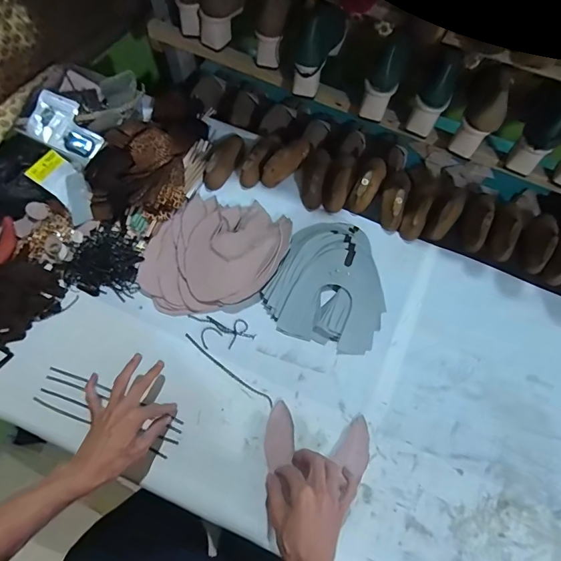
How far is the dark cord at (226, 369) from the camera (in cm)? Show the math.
Opposite edges: (184, 335), (272, 403)
True size ≈ 18.6 cm
Size in pixels = √((272 − 184)² + (403 − 335)²) = 111 px
Focal length ≈ 400 px
Depth = focal length × true size / size in pixels = 400 × 18.6 / 111 = 67.0 cm
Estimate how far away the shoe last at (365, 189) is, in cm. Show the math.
Opposite edges: (381, 158), (351, 213)
True size ≈ 12.3 cm
Size in pixels = √((381 − 351)² + (213 − 158)²) = 63 px
Depth = focal length × true size / size in pixels = 400 × 12.3 / 63 = 78.1 cm
